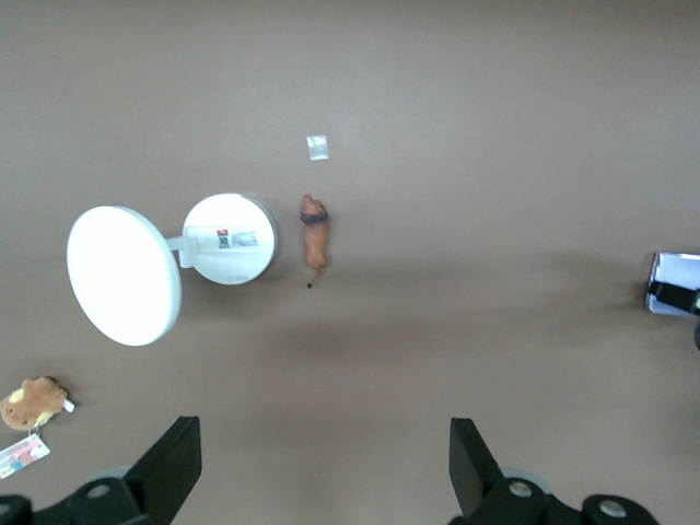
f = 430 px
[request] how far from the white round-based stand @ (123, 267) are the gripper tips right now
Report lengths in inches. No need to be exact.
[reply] 10 inches.
